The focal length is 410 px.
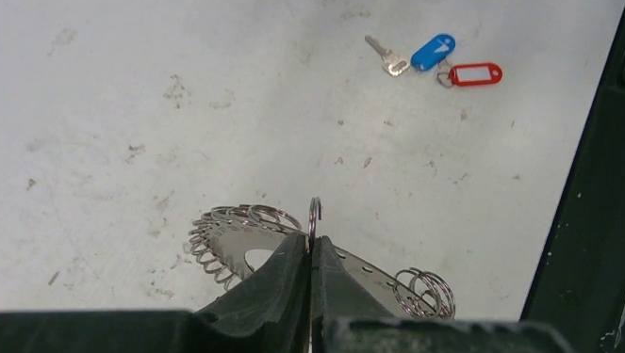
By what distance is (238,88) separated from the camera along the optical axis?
15.33 inches

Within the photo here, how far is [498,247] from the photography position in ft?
1.037

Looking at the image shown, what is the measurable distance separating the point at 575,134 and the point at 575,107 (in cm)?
2.6

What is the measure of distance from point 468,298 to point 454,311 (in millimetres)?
16

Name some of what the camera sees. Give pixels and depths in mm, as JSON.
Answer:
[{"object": "keys", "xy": [433, 52], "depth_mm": 382}]

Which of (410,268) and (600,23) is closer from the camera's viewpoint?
(410,268)

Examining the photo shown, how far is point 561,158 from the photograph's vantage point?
13.34 inches

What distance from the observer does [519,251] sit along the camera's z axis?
313 millimetres

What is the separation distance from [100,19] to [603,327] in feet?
1.754

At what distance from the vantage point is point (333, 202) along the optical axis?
0.340 meters

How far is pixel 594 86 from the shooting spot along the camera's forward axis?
1.185ft

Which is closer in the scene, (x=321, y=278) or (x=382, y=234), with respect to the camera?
(x=321, y=278)

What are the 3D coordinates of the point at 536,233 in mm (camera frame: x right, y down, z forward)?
(179, 46, 317)

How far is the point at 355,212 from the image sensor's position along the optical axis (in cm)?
33.6

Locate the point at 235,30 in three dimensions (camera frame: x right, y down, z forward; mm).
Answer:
(-77, -145, 415)

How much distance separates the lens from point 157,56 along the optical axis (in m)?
0.411

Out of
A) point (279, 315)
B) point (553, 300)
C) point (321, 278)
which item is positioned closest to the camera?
point (279, 315)

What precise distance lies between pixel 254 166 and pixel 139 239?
0.373 ft
